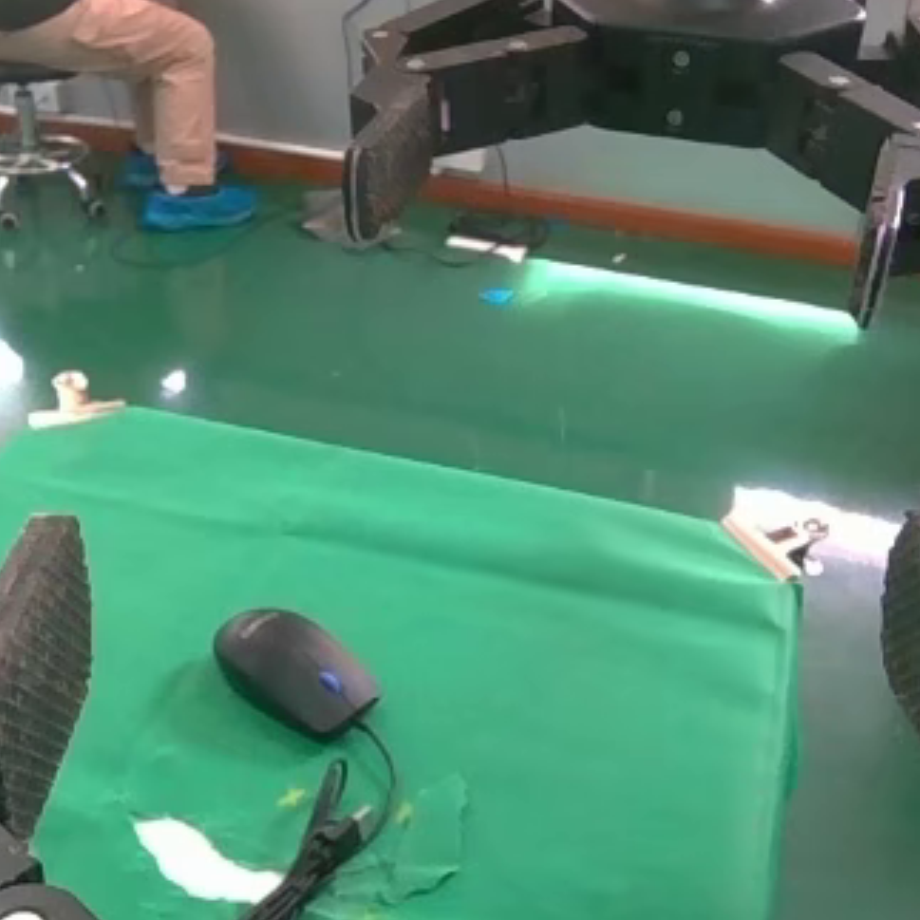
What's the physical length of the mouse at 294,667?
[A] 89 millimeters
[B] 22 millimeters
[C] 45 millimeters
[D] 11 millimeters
A
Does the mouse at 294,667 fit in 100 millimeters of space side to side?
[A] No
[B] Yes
B
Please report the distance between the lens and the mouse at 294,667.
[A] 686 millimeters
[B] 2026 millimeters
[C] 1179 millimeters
A
